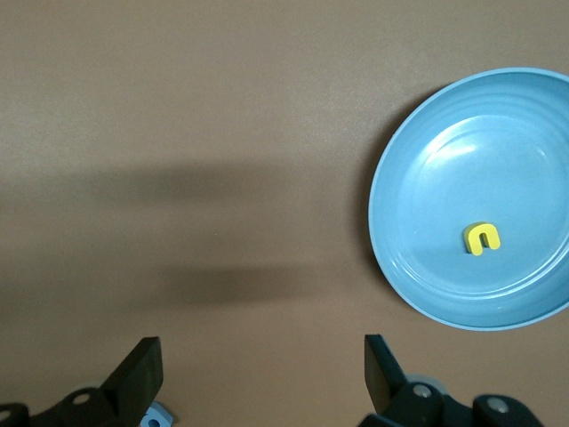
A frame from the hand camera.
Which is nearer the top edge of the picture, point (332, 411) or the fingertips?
the fingertips
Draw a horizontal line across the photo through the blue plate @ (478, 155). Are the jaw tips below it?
yes
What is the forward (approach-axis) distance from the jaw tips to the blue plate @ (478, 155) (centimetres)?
about 11.1 cm
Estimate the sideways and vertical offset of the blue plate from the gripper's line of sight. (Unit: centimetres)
right by 16.1 cm and up by 9.4 cm
